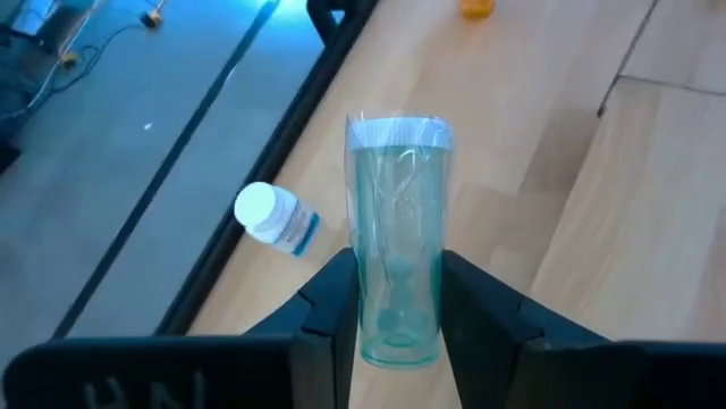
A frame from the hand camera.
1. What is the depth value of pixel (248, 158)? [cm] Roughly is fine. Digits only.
157
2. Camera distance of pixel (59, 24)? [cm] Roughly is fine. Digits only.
238
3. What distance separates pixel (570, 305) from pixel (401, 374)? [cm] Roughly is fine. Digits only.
14
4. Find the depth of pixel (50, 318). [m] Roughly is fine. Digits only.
1.56
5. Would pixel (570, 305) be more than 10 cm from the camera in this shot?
Yes
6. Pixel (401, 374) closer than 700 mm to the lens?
Yes
